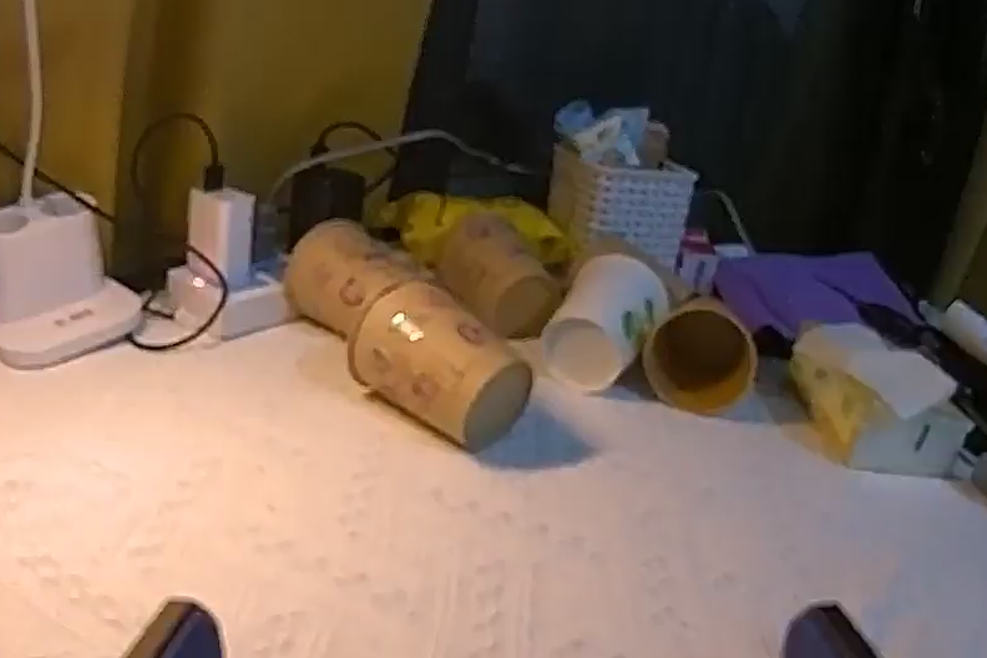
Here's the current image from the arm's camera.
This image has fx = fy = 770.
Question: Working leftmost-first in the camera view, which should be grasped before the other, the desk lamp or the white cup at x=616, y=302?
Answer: The desk lamp.

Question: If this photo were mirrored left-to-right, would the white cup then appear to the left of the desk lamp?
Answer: Yes.

